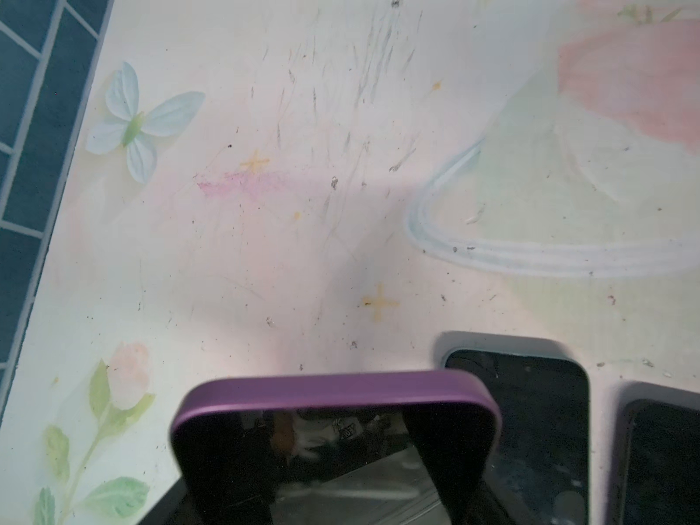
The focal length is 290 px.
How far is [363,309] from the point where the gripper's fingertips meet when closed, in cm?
10.7

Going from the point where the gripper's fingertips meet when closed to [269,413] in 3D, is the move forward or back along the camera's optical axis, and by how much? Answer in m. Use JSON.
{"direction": "back", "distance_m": 0.033}

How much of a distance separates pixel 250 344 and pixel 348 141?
0.152 metres

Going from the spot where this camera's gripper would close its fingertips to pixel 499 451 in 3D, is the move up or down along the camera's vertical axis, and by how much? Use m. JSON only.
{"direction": "down", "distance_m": 0.036}

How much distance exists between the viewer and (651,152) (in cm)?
18.5

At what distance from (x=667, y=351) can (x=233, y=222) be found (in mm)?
273

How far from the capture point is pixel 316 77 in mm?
238

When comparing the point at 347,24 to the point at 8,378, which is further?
the point at 8,378

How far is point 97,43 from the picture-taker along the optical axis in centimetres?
34.3

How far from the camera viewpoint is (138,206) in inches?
9.54

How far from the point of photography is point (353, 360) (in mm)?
185

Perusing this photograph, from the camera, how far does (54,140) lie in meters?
0.305

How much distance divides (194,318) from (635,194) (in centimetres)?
28.9

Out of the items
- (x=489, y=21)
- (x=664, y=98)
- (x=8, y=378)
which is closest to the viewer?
(x=664, y=98)

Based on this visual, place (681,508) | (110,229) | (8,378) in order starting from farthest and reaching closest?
(8,378), (110,229), (681,508)

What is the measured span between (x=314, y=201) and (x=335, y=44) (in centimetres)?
12.0

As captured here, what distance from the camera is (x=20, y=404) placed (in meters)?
0.221

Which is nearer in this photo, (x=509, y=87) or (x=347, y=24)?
(x=509, y=87)

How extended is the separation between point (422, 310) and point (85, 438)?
26.6 centimetres

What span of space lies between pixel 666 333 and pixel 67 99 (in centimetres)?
53.3

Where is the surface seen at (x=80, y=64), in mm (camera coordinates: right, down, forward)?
(-297, -203, 326)

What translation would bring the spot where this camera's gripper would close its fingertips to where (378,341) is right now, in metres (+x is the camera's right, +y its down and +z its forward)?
(0.023, -0.011, 0.096)

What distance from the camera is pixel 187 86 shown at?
0.260m

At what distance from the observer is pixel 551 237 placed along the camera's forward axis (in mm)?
183

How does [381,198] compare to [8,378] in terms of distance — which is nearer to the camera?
[381,198]

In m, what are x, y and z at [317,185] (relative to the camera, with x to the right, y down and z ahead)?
(-0.025, -0.051, 0.217)

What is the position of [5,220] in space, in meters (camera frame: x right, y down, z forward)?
(-0.329, -0.038, 0.267)
